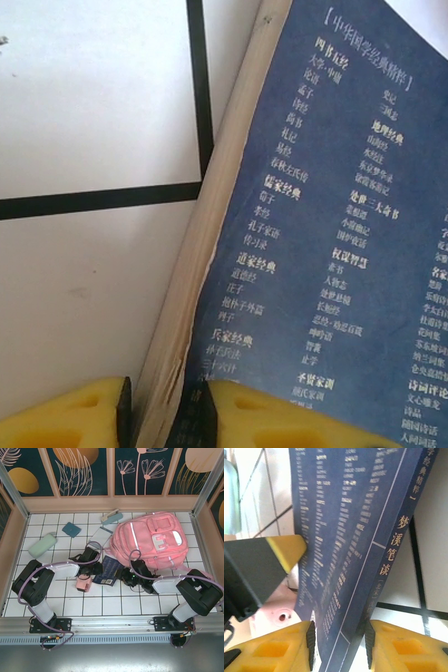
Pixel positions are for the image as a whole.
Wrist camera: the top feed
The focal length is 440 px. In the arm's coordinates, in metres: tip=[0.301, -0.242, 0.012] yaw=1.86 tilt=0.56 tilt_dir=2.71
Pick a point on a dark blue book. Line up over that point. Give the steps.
Dark blue book: pixel (353, 250)
Where the gripper would land: (168, 401)
Offset right in the picture ≈ 0.043 m
Offset up in the picture ≈ 0.031 m
Picture right, in the arm's axes = (cos(yaw), sin(yaw)) = (cos(1.86), sin(1.86)) = (-0.285, 0.958)
Picture up, in the arm's axes = (-sin(yaw), cos(yaw)) = (-0.958, -0.285)
Move = offset right * picture right + offset up * picture up = 0.043 * (-0.285, 0.958) + 0.031 * (-0.958, -0.285) = (-0.042, 0.032) m
Target = tip + move = (0.301, -0.242) + (-0.042, 0.032) = (0.259, -0.210) m
Length of the move = sqrt((-0.042)^2 + 0.032^2) = 0.053 m
Lined up before the move (within 0.02 m)? 0.053 >= 0.02, so no
